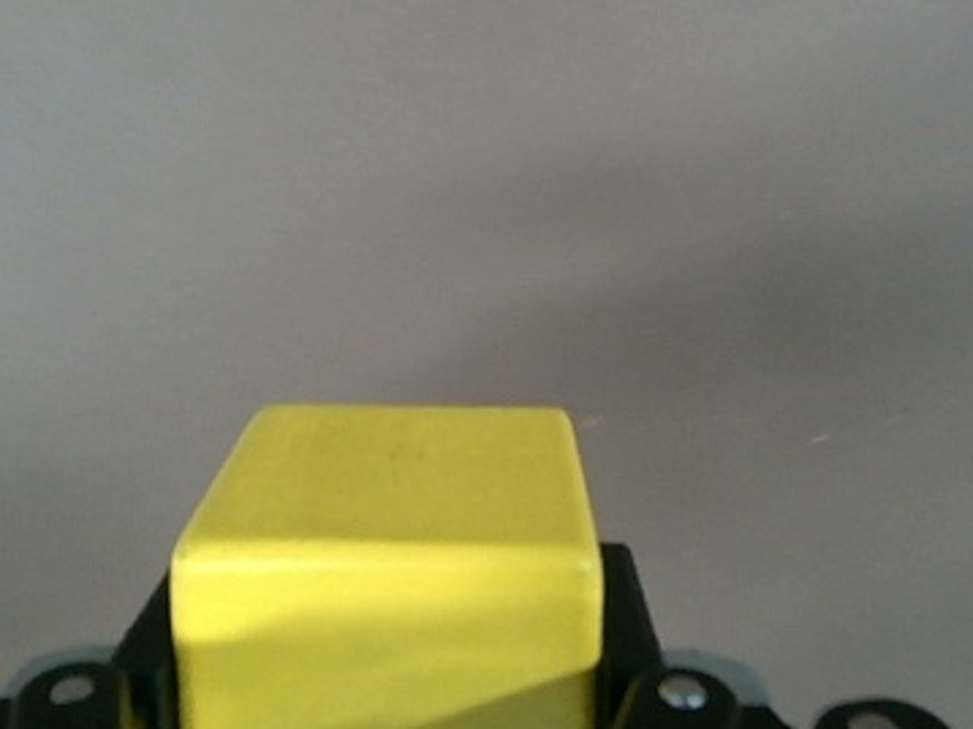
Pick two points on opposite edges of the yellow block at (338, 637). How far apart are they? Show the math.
Real size ≈ 5.0 cm
Edges: (175, 637), (599, 637)
Size in the image = 599 - 175 = 424 px
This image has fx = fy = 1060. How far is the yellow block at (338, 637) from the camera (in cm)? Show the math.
Depth = focal length * real size / size in the image = 1060 * 5.0 / 424 = 12.5 cm
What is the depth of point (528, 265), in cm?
40.4
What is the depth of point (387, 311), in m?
0.401
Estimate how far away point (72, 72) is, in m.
0.380
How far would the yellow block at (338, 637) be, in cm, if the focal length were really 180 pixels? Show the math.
Depth = focal length * real size / size in the image = 180 * 5.0 / 424 = 2.1 cm
